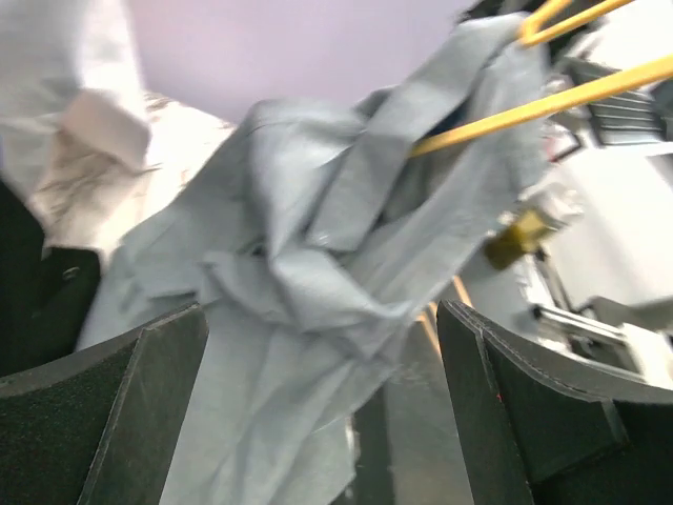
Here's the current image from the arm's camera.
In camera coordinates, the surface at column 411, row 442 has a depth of 54 cm.
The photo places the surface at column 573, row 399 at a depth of 6 cm.
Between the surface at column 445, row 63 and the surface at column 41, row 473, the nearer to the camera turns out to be the surface at column 41, row 473.
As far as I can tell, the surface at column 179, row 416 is 12 cm from the camera.
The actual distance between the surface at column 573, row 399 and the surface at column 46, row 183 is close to 62 cm.
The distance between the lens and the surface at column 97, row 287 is 43 cm.
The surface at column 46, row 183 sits 51 cm from the camera.
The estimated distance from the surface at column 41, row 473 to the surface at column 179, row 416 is 6 cm.
